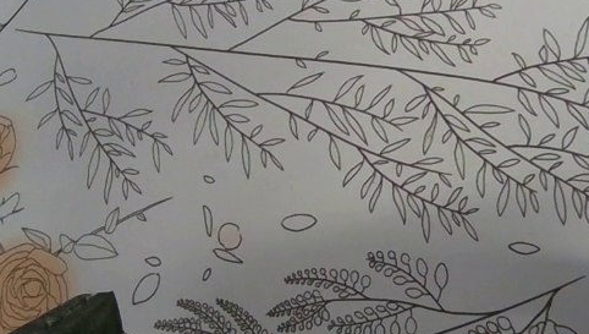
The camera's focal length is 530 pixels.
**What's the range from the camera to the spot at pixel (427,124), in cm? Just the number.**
11.1

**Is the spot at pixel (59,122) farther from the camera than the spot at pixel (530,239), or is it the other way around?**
spot at pixel (59,122)

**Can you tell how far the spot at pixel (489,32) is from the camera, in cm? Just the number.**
10.8

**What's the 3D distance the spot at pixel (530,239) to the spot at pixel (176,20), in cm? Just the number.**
9.8

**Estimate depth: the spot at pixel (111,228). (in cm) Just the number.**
13.3

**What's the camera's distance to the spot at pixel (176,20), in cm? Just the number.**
13.4

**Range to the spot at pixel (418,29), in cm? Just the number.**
11.4

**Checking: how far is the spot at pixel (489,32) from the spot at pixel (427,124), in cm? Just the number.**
2.4

